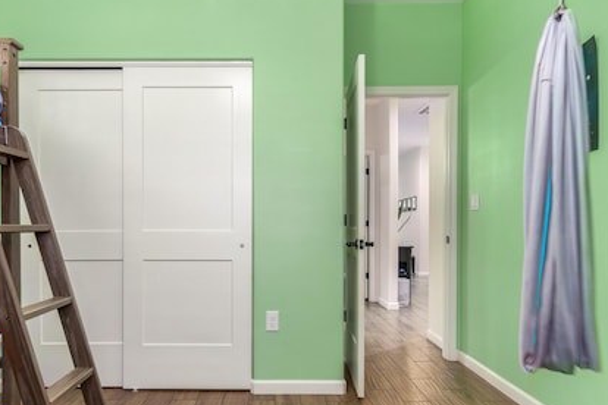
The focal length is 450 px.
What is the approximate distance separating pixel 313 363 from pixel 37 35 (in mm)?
2579

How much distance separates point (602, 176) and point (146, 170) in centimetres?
232

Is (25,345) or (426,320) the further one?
(426,320)

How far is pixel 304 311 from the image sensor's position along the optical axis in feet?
8.90

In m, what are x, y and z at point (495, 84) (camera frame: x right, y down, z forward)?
(1.17, -0.72, 2.99)

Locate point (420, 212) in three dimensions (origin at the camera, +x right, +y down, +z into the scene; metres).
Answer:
(2.39, 0.23, 9.72)

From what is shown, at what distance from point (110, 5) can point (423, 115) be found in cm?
504

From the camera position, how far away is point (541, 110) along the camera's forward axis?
1.71m

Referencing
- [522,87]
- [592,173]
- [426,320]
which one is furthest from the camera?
[426,320]

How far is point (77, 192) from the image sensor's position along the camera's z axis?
2.70m

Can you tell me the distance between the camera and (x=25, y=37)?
2.68 m

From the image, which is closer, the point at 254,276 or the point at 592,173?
the point at 592,173

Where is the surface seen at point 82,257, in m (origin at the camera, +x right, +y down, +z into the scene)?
(-1.37, 0.34, 2.68)

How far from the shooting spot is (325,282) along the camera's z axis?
2735 mm

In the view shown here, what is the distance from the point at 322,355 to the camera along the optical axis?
2.69 metres

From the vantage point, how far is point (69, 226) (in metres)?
2.68

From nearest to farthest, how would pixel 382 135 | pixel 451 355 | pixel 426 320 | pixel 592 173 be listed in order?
pixel 592 173
pixel 451 355
pixel 426 320
pixel 382 135

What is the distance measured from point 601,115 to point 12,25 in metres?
3.14

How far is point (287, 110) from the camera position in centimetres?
278

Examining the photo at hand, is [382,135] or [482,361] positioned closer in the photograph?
[482,361]

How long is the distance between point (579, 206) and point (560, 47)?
0.56 meters

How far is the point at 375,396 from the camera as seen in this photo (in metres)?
2.63

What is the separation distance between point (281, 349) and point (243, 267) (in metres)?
0.55
